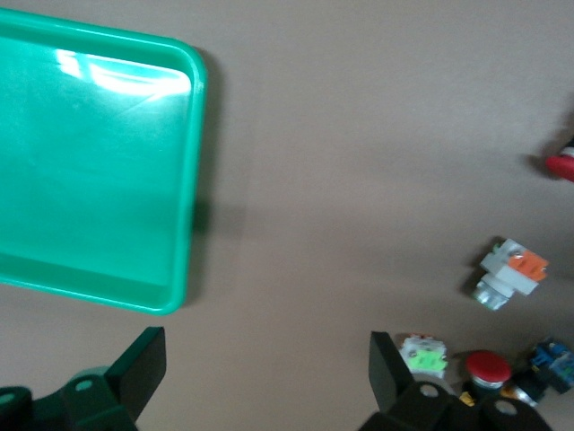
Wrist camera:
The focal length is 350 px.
In the tool frame, the green tray @ x=102, y=103 is offset from the fingertips by 6.3 inches to the left, 6.0 inches up and 6.3 inches forward.
